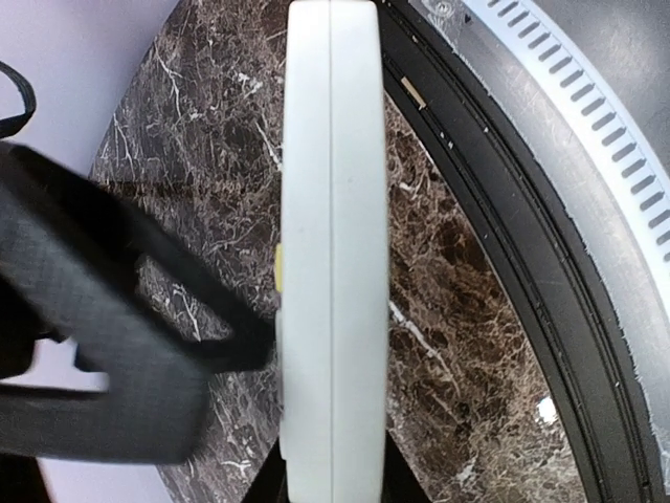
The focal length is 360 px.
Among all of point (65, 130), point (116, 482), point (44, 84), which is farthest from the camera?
point (65, 130)

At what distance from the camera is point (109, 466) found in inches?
21.11

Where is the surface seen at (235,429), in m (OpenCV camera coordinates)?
(-0.109, 0.210, 0.385)

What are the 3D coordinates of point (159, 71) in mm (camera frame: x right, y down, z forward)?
(-246, -267, 447)

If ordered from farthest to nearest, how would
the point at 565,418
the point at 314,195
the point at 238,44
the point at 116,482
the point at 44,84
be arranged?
the point at 116,482 → the point at 44,84 → the point at 238,44 → the point at 565,418 → the point at 314,195

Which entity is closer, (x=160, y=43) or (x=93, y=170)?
(x=160, y=43)

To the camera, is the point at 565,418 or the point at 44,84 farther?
the point at 44,84

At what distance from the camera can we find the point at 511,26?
0.182 metres

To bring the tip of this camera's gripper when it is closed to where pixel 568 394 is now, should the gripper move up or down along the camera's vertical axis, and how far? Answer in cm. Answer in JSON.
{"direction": "down", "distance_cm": 3.6}

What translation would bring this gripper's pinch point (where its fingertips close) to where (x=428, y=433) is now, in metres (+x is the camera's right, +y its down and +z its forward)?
(0.075, 0.083, 0.150)

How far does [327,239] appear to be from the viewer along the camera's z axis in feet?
0.200

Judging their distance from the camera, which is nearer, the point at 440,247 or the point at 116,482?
the point at 440,247

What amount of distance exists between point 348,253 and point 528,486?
25.9 cm

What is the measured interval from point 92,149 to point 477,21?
836mm

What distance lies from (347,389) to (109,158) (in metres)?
0.683

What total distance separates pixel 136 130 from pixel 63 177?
1.563 ft

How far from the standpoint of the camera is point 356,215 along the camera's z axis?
6.1 cm

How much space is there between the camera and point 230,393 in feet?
1.252

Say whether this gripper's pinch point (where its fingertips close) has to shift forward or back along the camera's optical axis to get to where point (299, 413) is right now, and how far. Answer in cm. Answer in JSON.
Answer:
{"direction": "back", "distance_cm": 3.3}

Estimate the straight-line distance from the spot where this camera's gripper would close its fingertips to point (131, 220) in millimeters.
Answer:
99

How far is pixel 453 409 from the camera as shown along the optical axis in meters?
0.230

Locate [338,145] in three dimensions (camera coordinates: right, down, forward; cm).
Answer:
(0.2, -1.9, 6.1)

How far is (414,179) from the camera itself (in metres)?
0.239

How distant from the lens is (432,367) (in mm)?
239

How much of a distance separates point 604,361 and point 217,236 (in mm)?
362

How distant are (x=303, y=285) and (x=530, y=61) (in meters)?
0.218

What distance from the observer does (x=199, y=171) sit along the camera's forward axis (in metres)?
0.386
